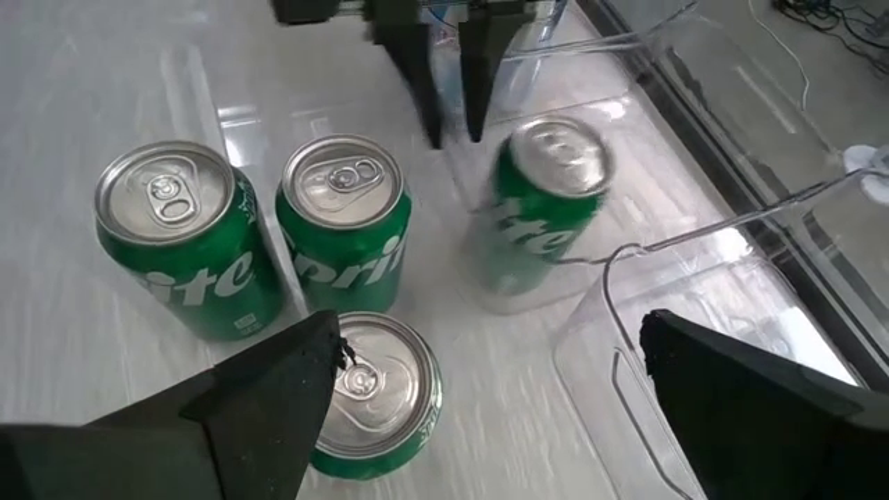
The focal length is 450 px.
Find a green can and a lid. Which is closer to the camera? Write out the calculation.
Green can: pixel (177, 215), depth ≈ 19.1 cm
Lid: pixel (341, 182), depth ≈ 21.6 cm
Depths: 19.1 < 21.6
Answer: green can
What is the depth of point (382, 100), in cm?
41.5
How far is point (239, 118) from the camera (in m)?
0.38
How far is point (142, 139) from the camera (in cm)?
35.5
